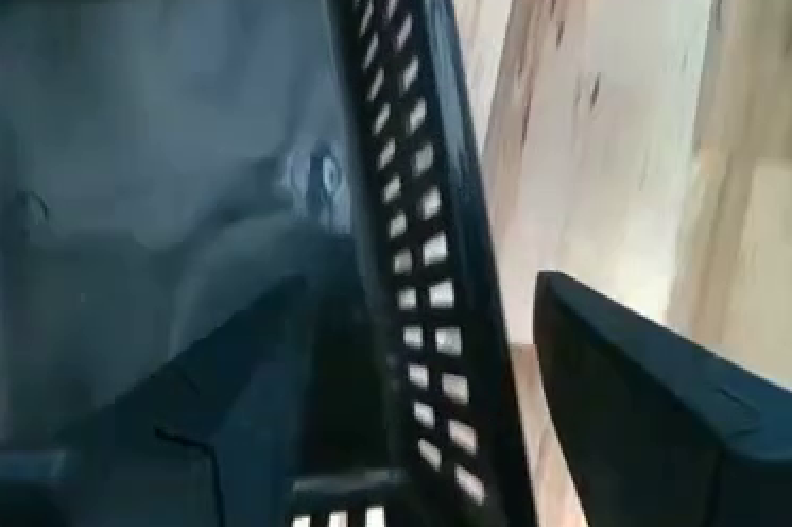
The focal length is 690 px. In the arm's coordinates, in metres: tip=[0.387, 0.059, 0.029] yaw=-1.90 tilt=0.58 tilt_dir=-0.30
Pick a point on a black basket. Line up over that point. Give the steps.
Black basket: pixel (81, 202)
Spot straight below the gripper: (422, 306)
Error right in the picture: about -0.075 m
Error up in the picture: about 0.024 m
Picture right, in the arm's axes = (cos(yaw), sin(yaw)) = (cos(-1.90), sin(-1.90)) = (-0.323, -0.946)
Picture up, in the arm's axes = (-sin(yaw), cos(yaw)) = (0.946, -0.323)
Move = error right * picture right + error up * picture up = -0.075 * (-0.323, -0.946) + 0.024 * (0.946, -0.323) = (0.047, 0.063) m
Goal = tip + move = (0.387, 0.059) + (0.047, 0.063) = (0.434, 0.122) m
Length of the move = sqrt(0.047^2 + 0.063^2) = 0.079 m
Lined up already (within 0.02 m)? 0.079 >= 0.02, so no
